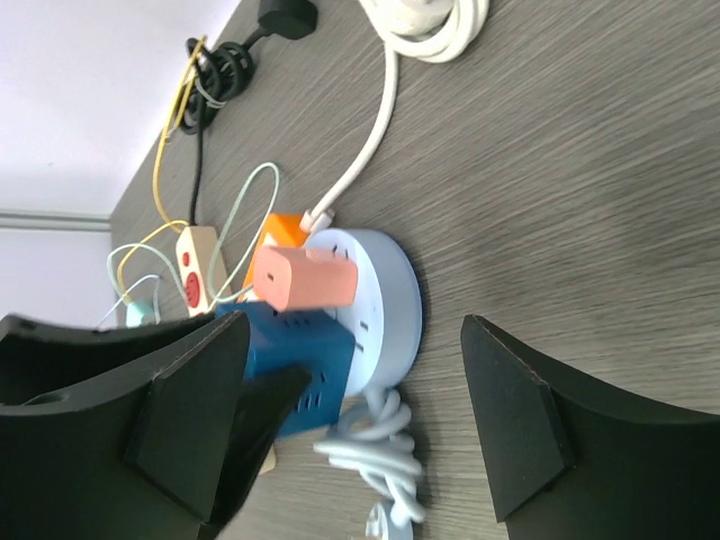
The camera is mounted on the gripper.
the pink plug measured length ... 2 in.
